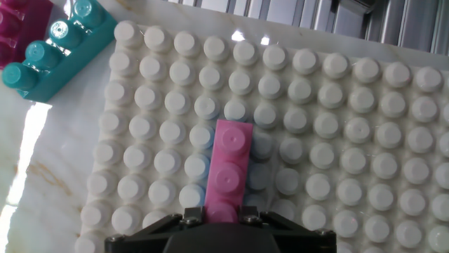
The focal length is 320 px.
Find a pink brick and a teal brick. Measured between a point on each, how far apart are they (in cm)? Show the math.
Pink brick: at (226, 180), depth ~ 25.6 cm
Teal brick: at (58, 56), depth ~ 32.8 cm
Difference in the image plane ~ 20.8 cm
Depth difference = 32.8 - 25.6 = 7.2 cm
Total distance = sqrt(difference in the image plane**2 + depth difference**2) = sqrt(20.8**2 + 7.2**2) = 22.0 cm
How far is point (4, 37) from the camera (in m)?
0.329
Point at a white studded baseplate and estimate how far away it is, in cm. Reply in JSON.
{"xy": [348, 114], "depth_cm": 33.1}
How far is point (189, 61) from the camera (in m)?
0.337
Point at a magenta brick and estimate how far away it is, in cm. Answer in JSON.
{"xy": [24, 13], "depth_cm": 33.7}
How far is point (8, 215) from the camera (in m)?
0.359
